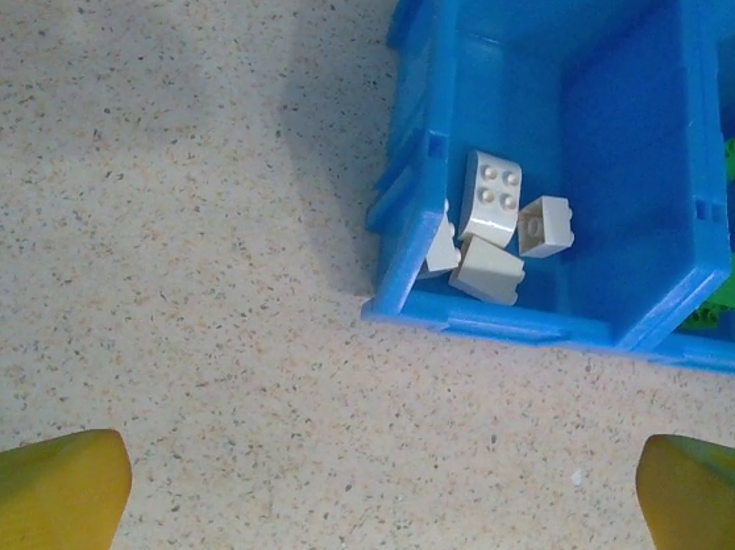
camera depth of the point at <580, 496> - 32 centimetres
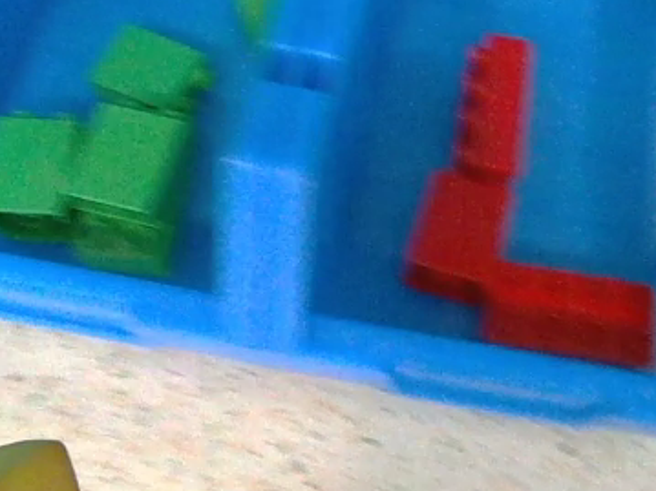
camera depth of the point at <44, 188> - 27 centimetres
